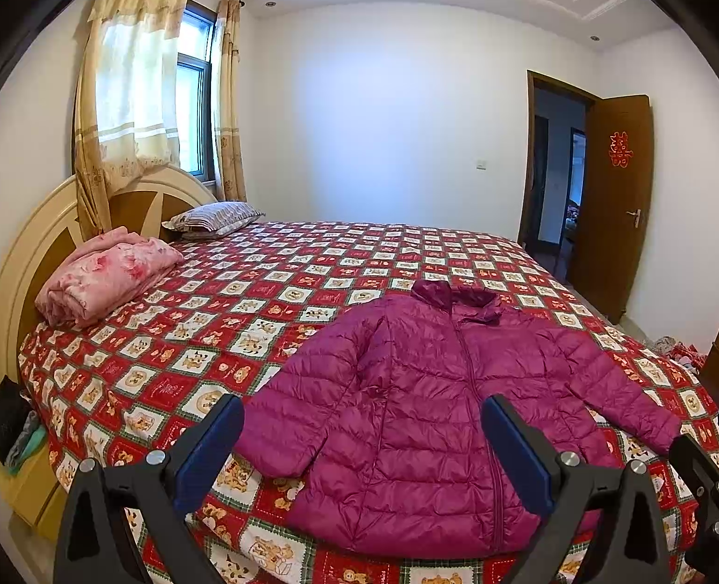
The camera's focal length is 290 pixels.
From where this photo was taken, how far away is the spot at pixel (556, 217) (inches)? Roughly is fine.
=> Approx. 138 in
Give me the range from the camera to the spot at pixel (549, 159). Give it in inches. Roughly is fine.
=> Approx. 125 in
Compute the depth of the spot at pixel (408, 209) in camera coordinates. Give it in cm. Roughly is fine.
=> Approx. 237 cm
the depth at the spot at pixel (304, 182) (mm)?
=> Approx. 2350 mm
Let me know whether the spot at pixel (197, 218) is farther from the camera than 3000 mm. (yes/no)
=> No
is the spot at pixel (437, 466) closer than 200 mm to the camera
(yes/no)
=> No
